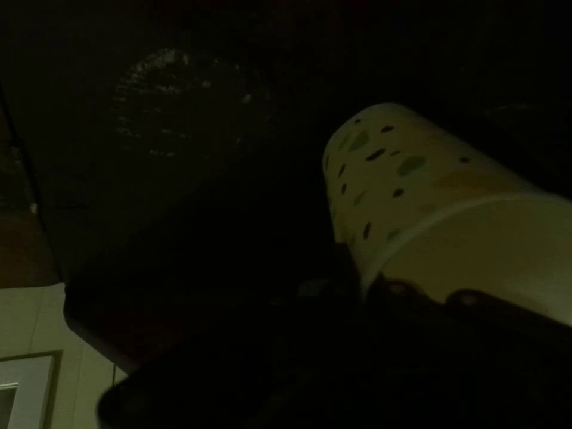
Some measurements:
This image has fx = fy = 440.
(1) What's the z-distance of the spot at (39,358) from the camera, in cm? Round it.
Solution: 66 centimetres
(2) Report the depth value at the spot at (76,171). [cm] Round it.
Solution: 22 centimetres
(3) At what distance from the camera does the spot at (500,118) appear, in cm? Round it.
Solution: 25 centimetres
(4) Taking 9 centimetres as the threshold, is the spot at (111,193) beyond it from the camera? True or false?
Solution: True
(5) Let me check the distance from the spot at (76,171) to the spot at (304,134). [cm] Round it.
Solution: 12 centimetres
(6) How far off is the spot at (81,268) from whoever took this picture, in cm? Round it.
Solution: 26 centimetres
